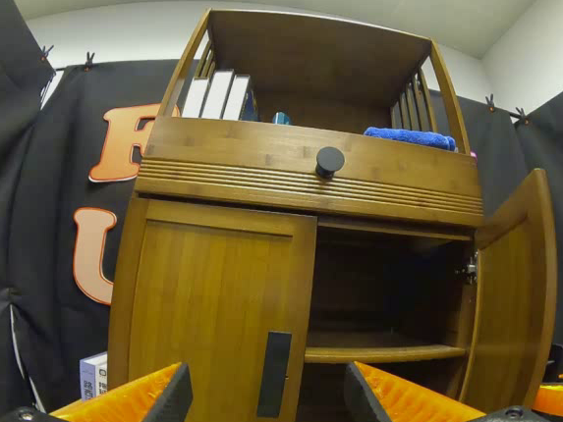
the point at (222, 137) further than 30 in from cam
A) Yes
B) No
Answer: B)
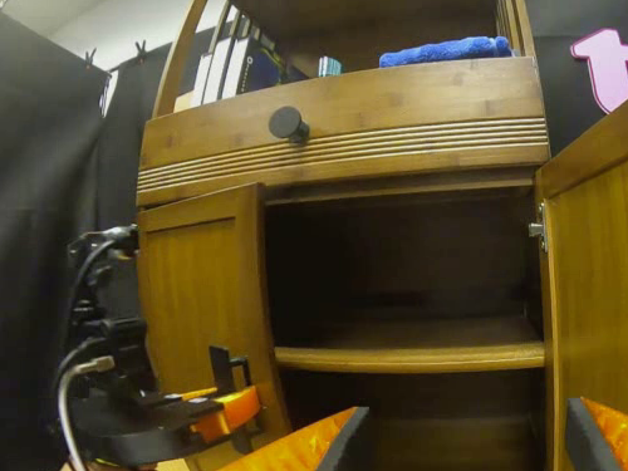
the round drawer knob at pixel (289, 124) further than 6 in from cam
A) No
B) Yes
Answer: B)
